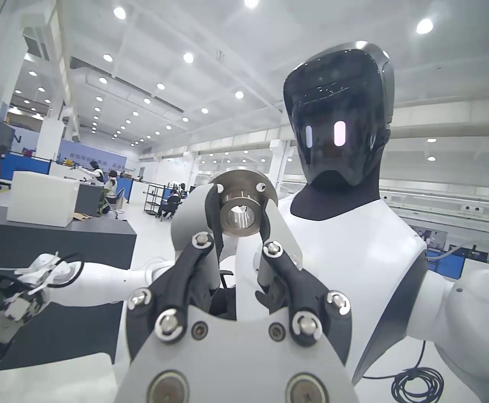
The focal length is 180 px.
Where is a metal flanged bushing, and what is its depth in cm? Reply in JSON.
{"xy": [246, 191], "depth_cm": 12.9}
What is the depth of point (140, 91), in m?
5.948
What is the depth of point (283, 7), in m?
2.731
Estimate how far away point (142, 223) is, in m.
4.815
